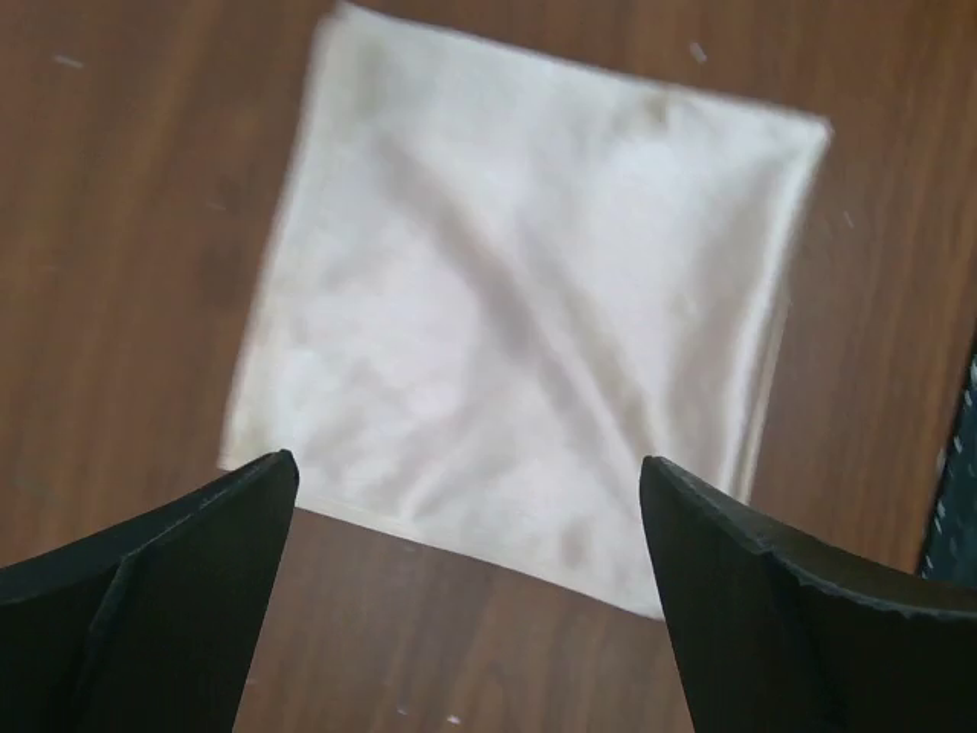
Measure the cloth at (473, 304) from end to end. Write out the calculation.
True size ≈ 26.6 cm
Endpoints: (267, 255), (770, 375)
Size in the image = √((770 - 267)² + (375 - 255)²) = 517 px
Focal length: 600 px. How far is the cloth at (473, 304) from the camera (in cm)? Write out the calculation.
Distance = focal length · true size / size in the image = 600 · 26.6 / 517 = 30.9 cm
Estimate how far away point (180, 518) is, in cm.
9.9
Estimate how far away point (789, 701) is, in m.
0.075
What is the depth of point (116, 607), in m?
0.078
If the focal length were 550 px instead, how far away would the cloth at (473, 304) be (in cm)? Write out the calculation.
Distance = focal length · true size / size in the image = 550 · 26.6 / 517 = 28.3 cm
